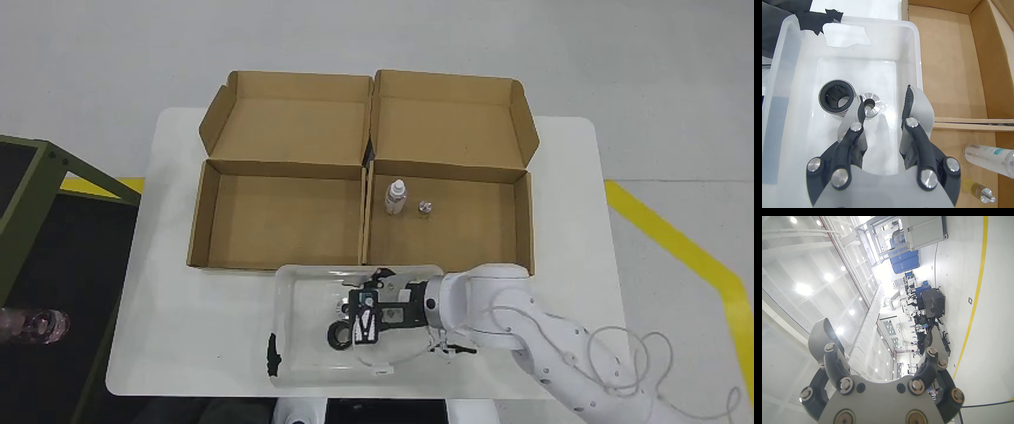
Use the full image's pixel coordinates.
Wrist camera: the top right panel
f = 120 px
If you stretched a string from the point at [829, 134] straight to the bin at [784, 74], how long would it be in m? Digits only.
0.126
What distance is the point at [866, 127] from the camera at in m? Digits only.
0.238
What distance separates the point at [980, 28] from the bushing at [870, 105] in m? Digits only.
0.347
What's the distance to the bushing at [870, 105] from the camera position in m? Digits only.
0.207
